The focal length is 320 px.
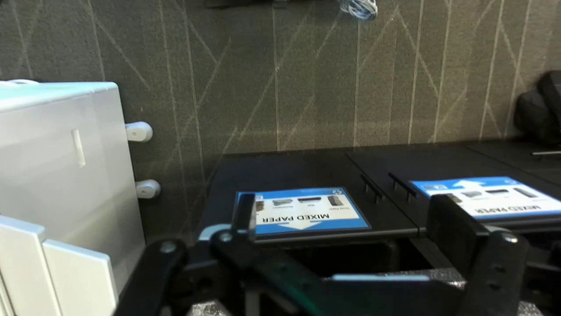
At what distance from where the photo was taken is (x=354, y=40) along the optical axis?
118.2 centimetres

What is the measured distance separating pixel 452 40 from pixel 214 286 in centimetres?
136.6

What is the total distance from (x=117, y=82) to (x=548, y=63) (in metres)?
1.640

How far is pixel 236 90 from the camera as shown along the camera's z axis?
1.208 m

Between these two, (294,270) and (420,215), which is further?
(420,215)

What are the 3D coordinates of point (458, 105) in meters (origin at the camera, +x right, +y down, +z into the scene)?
(0.702, -0.216, 1.282)

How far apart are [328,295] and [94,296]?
38.2 centimetres

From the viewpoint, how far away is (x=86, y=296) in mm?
369

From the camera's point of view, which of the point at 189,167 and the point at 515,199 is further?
the point at 189,167

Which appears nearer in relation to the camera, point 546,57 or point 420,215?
point 420,215

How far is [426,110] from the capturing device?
1.280 meters

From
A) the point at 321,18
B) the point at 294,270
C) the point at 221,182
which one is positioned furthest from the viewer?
the point at 321,18

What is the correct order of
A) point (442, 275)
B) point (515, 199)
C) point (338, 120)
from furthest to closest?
point (338, 120)
point (515, 199)
point (442, 275)

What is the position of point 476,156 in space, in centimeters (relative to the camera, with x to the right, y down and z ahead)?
(65.6, -1.0, 108.4)

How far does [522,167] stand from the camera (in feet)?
3.179

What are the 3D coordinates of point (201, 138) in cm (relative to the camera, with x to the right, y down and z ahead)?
(-31.2, -8.2, 125.3)

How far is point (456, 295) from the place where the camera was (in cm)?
8.3

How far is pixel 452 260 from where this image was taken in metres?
0.137

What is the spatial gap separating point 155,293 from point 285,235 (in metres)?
0.566

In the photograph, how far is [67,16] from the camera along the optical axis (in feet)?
3.591

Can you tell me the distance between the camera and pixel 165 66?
1168 mm

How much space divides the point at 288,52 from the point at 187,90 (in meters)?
0.398

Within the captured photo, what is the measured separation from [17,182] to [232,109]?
2.353 feet
